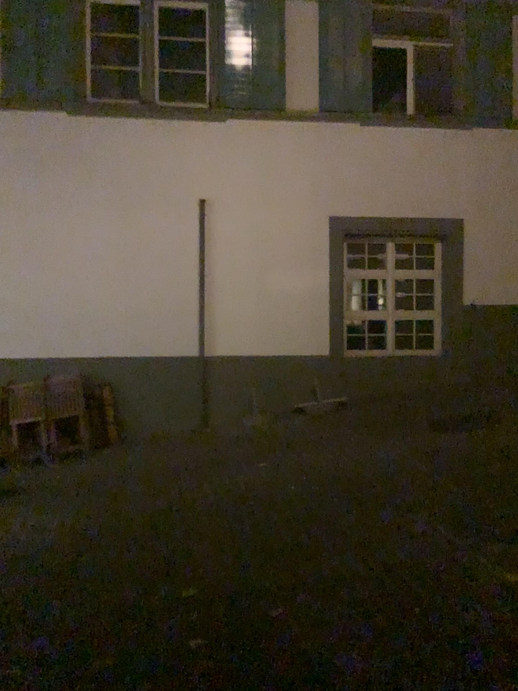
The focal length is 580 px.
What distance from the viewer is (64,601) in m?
3.27

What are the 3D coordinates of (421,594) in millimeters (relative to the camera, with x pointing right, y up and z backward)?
(829, -1301, -2941)

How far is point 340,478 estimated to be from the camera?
476 centimetres

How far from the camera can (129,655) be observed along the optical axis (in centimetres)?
270

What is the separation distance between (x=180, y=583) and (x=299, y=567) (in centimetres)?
70

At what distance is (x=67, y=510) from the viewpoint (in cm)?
478

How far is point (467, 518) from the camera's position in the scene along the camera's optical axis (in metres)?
3.80

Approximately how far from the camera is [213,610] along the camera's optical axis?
3.02 m

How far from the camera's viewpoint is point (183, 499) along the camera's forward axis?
187 inches

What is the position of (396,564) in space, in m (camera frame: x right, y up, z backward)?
(0.79, -1.29, -3.30)

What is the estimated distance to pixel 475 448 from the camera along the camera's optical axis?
196 inches

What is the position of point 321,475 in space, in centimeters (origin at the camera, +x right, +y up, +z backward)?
(53, -116, -488)

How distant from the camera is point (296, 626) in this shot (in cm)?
281

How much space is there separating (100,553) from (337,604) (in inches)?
69.8
